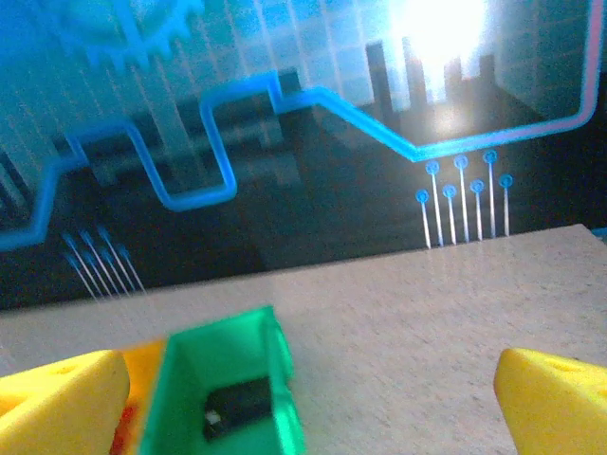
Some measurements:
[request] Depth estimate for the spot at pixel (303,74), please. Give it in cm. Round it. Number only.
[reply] 47
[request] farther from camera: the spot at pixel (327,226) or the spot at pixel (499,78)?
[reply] spot at pixel (327,226)
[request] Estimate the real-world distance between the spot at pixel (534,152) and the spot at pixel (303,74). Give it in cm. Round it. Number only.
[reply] 32
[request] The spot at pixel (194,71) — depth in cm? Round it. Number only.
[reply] 48
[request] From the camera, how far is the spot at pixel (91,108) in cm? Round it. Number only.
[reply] 53
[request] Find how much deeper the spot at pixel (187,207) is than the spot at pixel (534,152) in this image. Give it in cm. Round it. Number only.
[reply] 10
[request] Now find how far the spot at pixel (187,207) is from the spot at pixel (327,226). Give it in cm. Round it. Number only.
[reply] 22
